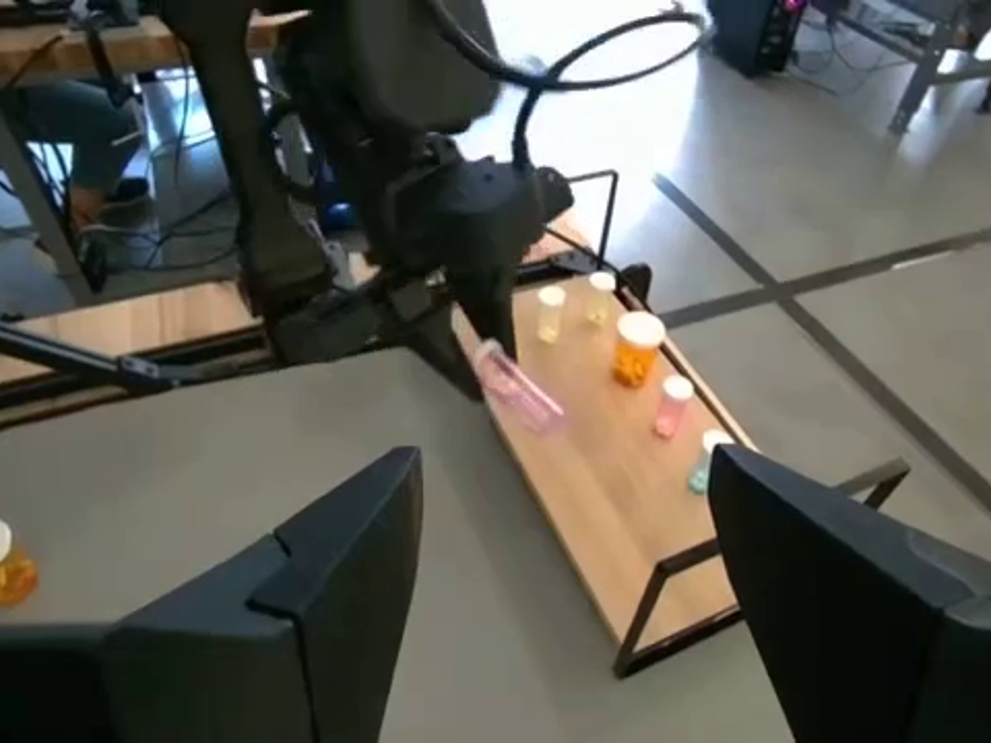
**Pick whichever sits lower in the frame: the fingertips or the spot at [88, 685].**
The spot at [88, 685] is lower in the frame.

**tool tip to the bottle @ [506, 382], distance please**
About 30 centimetres straight-line.

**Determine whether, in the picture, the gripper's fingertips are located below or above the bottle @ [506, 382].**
The gripper's fingertips appear below the bottle @ [506, 382] in the picture.

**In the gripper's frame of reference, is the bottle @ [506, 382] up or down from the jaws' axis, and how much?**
Move the gripper 10 centimetres down.

